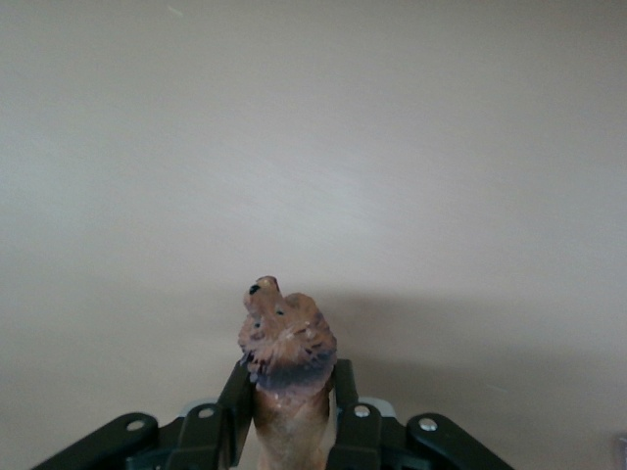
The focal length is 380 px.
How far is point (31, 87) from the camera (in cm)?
27.9
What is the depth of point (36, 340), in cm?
27.7
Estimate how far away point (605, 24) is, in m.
0.253
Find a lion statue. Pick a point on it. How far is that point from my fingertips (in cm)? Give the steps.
Where the fingertips would meet: at (292, 382), depth ≈ 16.4 cm
Lion statue: at (286, 343), depth ≈ 12.0 cm
Forward = object depth - fingertip depth = 12.0 - 16.4 = -4.4 cm
Right of the fingertips ≈ 0.1 cm
Down from the fingertips ≈ -2.9 cm
Straight-line distance = √(forward² + right² + down²) = √((-4.4)² + 0.1² + (-2.9)²) = 5.3 cm
